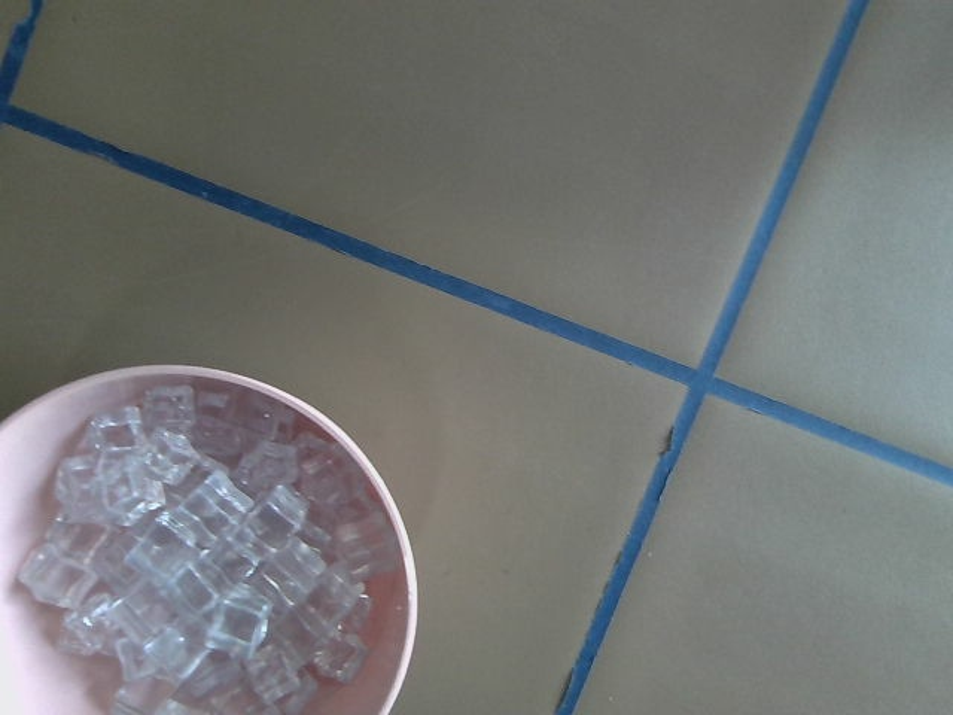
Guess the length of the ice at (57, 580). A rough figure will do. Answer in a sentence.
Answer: In the real world, the longest dimension of the ice at (57, 580) is about 3 cm.
